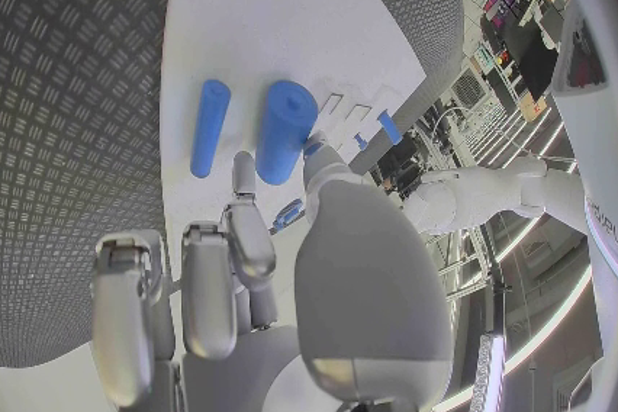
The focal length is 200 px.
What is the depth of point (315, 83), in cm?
13.2
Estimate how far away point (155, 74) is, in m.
0.073
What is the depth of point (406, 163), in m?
1.622
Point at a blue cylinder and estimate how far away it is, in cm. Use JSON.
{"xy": [215, 97], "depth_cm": 8.8}
